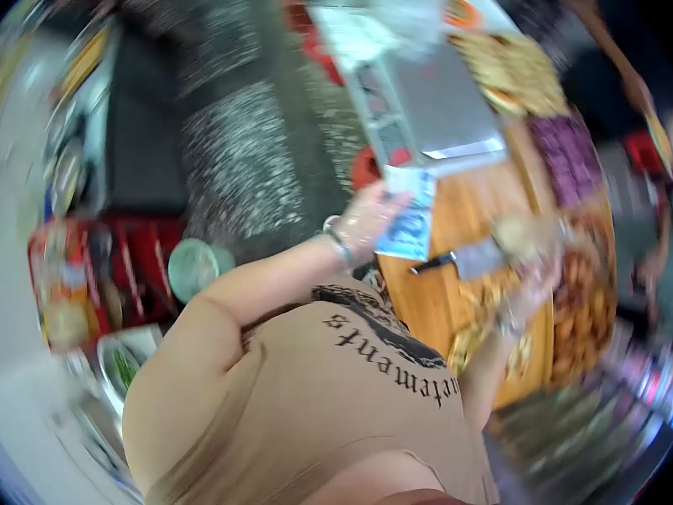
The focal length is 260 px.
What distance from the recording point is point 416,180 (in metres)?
0.32

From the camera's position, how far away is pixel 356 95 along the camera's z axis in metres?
0.60

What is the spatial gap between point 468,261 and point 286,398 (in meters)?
0.59

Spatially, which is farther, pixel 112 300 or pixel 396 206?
pixel 112 300

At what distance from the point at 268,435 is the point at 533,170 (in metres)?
0.81

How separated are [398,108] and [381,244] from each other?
0.41 m

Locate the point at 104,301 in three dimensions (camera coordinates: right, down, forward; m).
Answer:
(-0.962, 0.203, 0.736)

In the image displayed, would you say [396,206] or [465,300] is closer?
[396,206]

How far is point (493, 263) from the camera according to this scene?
1.946ft

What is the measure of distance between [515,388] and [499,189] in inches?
24.03

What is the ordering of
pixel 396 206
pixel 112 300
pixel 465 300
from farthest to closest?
pixel 112 300 → pixel 465 300 → pixel 396 206

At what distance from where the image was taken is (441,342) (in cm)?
63.9

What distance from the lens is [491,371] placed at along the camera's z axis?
341 mm

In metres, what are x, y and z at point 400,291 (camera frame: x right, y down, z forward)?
(0.161, 0.098, 0.636)

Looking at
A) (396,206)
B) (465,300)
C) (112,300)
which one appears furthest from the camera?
(112,300)

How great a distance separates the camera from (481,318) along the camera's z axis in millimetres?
615

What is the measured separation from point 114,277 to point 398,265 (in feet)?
3.97

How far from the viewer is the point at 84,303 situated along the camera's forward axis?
66.0 centimetres

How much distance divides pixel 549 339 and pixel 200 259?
4.927 ft

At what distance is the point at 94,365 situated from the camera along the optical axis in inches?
23.58

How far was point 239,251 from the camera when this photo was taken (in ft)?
4.81

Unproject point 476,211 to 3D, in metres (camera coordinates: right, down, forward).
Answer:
(0.356, -0.105, 0.585)
